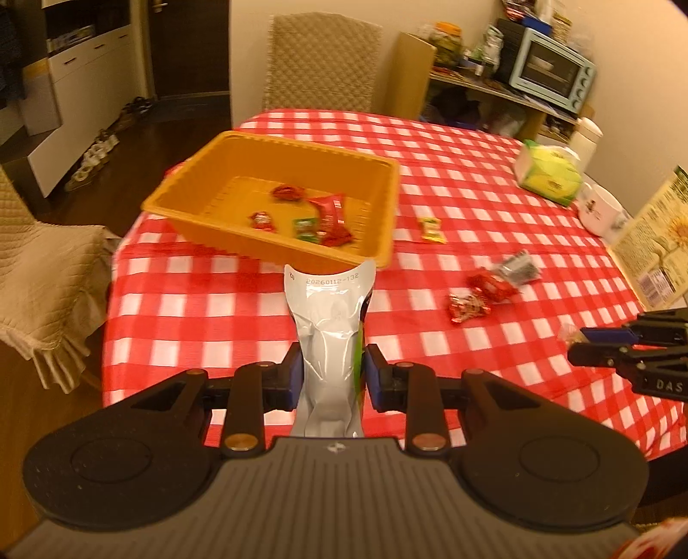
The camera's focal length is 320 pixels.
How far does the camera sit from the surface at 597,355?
roughly 17.1 centimeters
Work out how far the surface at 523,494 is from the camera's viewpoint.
roughly 3.9 centimeters
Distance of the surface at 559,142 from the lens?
roughly 113.7 centimeters
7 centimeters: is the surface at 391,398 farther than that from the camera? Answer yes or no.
yes
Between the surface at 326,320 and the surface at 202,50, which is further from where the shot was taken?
the surface at 202,50
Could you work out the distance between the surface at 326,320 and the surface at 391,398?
roughly 5.7 centimeters
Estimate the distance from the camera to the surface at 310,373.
roughly 13.4 centimeters
